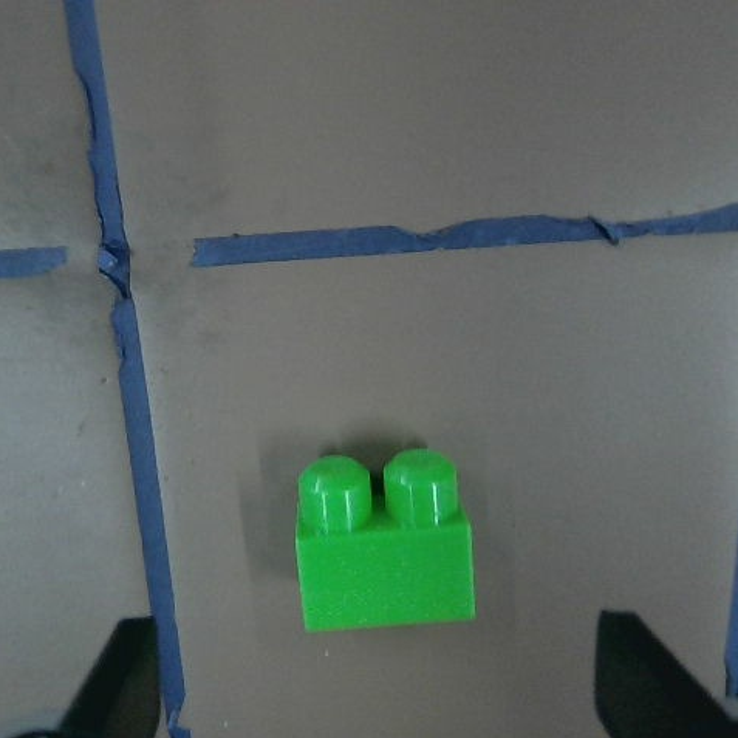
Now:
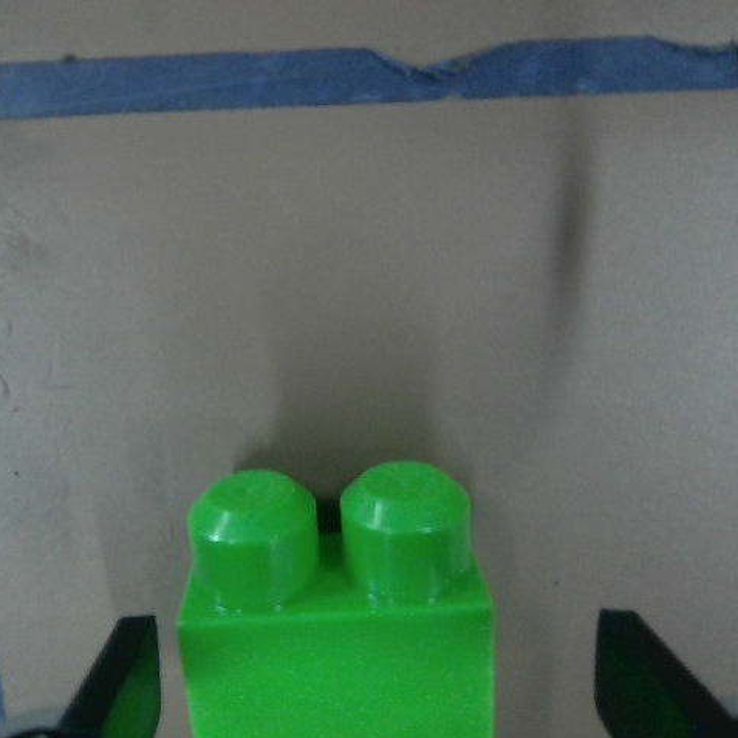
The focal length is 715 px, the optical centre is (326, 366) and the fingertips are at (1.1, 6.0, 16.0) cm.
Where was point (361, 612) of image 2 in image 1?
[396, 532]
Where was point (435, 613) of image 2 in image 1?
[439, 532]
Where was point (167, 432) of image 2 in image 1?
[282, 436]
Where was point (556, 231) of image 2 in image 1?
[500, 318]
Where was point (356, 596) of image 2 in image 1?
[394, 524]
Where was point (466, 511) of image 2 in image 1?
[454, 475]
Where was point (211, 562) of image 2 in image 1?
[311, 507]
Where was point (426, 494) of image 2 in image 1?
[432, 466]
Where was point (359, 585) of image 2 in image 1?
[395, 518]
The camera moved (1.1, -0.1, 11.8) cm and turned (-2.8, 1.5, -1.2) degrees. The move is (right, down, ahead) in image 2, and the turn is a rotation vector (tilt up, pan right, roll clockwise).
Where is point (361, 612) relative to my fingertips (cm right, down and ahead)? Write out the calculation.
In image 1: (396, 532)
Lens distortion: small
Corrected for the turn = (396, 532) rotated by (2.8, -1.5, 1.2) degrees = (373, 496)
Disparity in y = 496 - 612 = -116 px
Pixels from centre = 496 - 366 = 130 px
Depth = (focal length * move down - pixels from centre * move ahead) / disparity = (715 * (-0.1) - 130 * 11.8) / (-116) = (-71.5 - 1534) / (-116) = -1605.5 / (-116) = 13.8 cm
Right of the camera = (x - centre x) * depth / focal length = (361 - 326) * 13.8 / 715 = 0.7 cm
Down from the camera = (y - centre y) * depth / focal length = (612 - 366) * 13.8 / 715 = 4.7 cm
From the fingertips = (right, down, depth) - fingertips = (0.7, 4.7, 13.8) - (1.1, 6.0, 16.0) = (-0.4, -1.3, -2.2) cm
Would the fingertips close on that exact spot? maybe
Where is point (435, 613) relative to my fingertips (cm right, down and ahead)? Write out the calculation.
In image 1: (439, 532)
Lens distortion: small
Corrected for the turn = (439, 532) rotated by (2.8, -1.5, 1.2) degrees = (416, 497)
Disparity in y = 497 - 613 = -116 px
Pixels from centre = 497 - 366 = 131 px
Depth = (focal length * move down - pixels from centre * move ahead) / disparity = (715 * (-0.1) - 131 * 11.8) / (-116) = (-71.5 - 1545.8) / (-116) = -1617.3 / (-116) = 13.9 cm
Right of the camera = (x - centre x) * depth / focal length = (435 - 326) * 13.9 / 715 = 2.1 cm
Down from the camera = (y - centre y) * depth / focal length = (613 - 366) * 13.9 / 715 = 4.8 cm
From the fingertips = (right, down, depth) - fingertips = (2.1, 4.8, 13.9) - (1.1, 6.0, 16.0) = (1.0, -1.2, -2.1) cm
Would the fingertips close on that exact spot? maybe
